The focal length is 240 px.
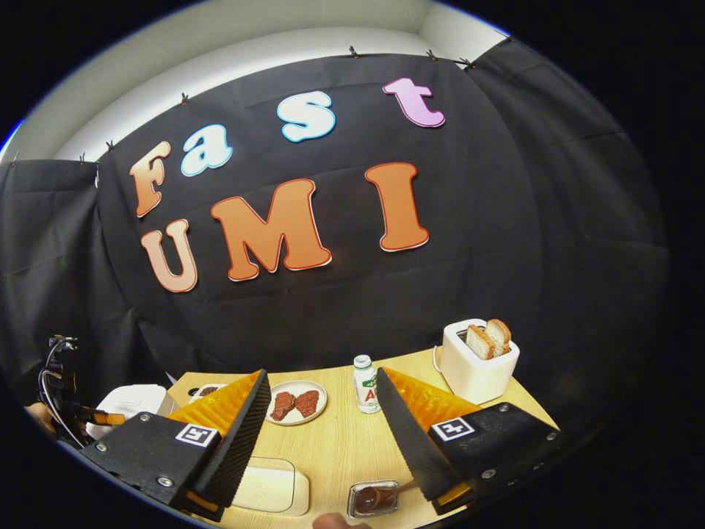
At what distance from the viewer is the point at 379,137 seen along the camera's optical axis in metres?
0.67

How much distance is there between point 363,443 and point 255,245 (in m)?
0.72

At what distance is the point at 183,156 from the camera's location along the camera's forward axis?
2.102 ft

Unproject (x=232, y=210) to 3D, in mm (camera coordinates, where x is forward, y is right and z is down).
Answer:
(693, -396, -210)

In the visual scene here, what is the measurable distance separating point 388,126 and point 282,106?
38.1 centimetres

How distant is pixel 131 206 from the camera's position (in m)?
0.66

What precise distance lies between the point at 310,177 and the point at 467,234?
22.02 inches

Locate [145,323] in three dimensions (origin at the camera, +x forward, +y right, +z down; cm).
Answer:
(79.8, -102.3, 34.0)

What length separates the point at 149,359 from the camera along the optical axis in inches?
33.12

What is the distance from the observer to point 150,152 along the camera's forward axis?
2.022 feet

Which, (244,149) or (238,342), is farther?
(238,342)

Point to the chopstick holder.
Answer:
[371, 500]

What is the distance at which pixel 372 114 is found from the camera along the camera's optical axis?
0.65m

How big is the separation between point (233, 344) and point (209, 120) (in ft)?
3.39

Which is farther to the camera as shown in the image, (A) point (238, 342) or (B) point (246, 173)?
(A) point (238, 342)

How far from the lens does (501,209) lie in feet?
2.34

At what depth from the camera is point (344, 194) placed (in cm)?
69.8
